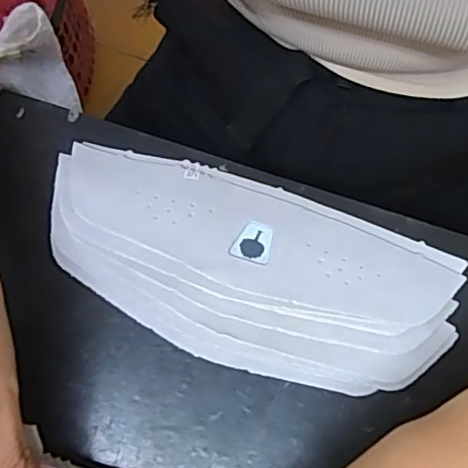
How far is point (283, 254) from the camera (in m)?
0.260
